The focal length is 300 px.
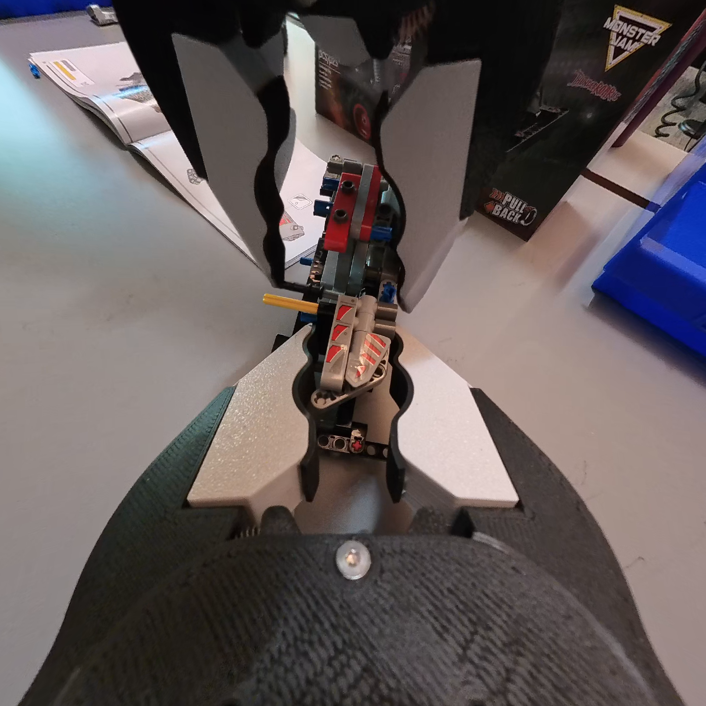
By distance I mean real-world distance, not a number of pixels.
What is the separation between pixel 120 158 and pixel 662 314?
441mm

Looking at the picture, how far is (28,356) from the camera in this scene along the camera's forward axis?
16.4 centimetres

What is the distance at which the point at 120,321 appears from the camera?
18.0 cm

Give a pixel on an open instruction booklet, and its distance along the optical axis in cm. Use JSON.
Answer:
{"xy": [114, 98], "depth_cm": 25.1}

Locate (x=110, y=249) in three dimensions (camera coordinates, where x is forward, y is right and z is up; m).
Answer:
(0.205, -0.168, 0.071)

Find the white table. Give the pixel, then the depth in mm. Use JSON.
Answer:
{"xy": [114, 304], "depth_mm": 185}

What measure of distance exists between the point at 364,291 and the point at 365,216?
0.034 meters

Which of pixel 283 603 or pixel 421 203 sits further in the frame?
pixel 421 203

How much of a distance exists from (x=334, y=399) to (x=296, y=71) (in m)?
0.442

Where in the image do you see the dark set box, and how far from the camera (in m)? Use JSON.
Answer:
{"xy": [574, 116], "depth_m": 0.189}

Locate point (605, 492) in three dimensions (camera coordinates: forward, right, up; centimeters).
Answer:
(16.3, 13.9, -7.7)

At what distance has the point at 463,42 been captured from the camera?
6.7 cm

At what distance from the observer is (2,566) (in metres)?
0.122

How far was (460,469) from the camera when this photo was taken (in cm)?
6.8

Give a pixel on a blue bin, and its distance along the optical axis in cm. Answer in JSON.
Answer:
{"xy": [658, 260], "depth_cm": 18.7}

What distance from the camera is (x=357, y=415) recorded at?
0.168m

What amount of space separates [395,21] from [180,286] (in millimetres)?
183

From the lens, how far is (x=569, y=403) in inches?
7.37

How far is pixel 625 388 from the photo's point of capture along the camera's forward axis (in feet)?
0.648

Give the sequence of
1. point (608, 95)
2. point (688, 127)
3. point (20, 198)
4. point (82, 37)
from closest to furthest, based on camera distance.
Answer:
point (608, 95), point (20, 198), point (82, 37), point (688, 127)

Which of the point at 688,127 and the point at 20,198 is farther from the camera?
the point at 688,127
